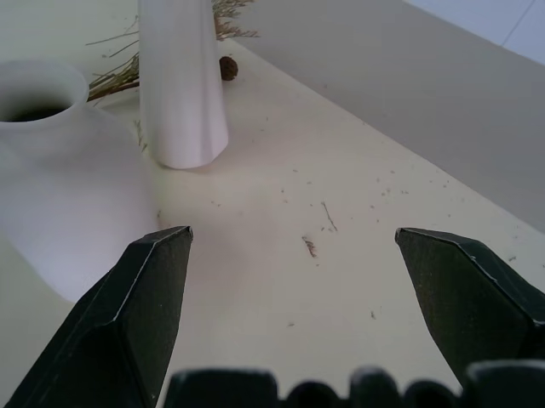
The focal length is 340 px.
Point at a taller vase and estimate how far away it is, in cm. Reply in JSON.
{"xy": [182, 112], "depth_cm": 26.4}
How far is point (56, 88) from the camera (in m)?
0.156
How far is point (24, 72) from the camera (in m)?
0.151
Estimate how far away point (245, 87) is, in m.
0.405
